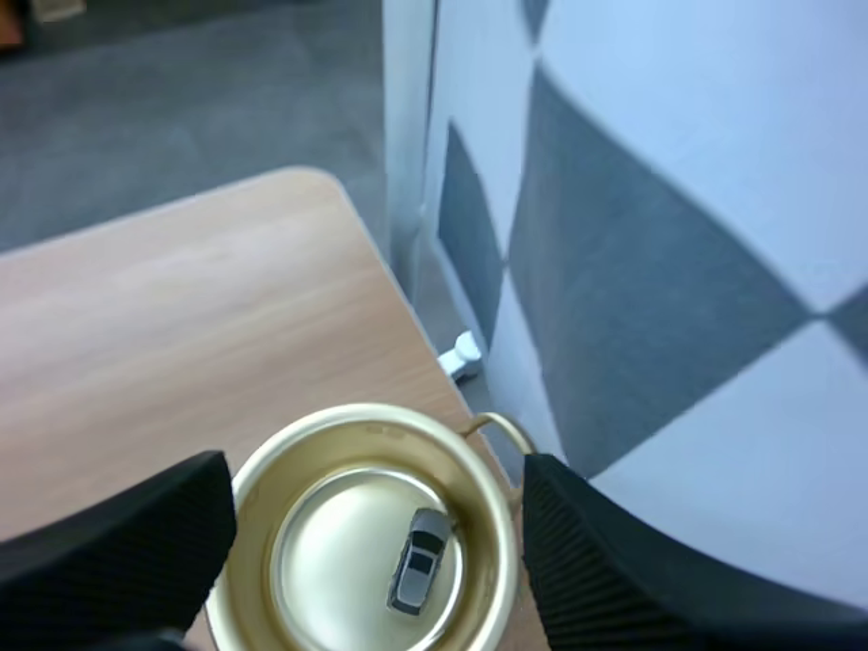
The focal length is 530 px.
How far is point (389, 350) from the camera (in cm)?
42.1
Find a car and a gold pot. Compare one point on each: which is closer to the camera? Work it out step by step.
Car: at (429, 535), depth ≈ 29.1 cm
Gold pot: at (330, 494), depth ≈ 35.1 cm
Comparison: 29.1 < 35.1
Answer: car
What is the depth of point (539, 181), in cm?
27.6
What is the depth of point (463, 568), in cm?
30.9
